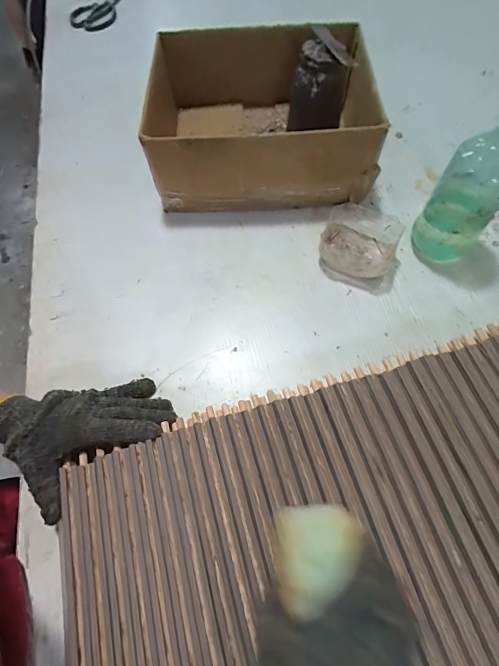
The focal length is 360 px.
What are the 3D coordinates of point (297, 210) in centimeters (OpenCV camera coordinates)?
(7.3, -18.6, 55.4)

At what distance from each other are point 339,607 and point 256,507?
12.2 cm

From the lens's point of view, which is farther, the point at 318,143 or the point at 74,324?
the point at 74,324

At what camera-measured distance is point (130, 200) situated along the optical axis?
590mm

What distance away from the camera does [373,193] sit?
1.877 feet

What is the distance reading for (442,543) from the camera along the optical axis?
0.326 meters

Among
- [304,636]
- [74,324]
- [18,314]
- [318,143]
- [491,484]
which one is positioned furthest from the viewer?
[18,314]

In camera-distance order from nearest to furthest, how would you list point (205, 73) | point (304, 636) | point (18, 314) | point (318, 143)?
point (304, 636) < point (318, 143) < point (205, 73) < point (18, 314)

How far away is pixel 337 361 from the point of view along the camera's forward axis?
0.458m

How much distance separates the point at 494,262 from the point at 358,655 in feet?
1.618

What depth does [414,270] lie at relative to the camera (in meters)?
0.506

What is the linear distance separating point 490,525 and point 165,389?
358 mm

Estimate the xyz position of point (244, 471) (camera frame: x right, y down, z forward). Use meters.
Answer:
(-0.005, 0.136, 0.359)

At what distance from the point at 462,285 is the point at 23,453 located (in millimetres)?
556

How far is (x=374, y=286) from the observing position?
19.68 inches

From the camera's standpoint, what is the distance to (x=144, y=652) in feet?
0.991

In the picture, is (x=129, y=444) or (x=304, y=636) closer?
(x=304, y=636)

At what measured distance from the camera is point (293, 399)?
0.386m

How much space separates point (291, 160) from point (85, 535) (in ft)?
1.564

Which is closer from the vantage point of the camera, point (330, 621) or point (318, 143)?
point (330, 621)

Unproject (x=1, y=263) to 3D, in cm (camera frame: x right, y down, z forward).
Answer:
(-103.6, -29.1, 152.4)

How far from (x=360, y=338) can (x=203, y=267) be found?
238mm

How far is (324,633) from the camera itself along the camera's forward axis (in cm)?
22.8
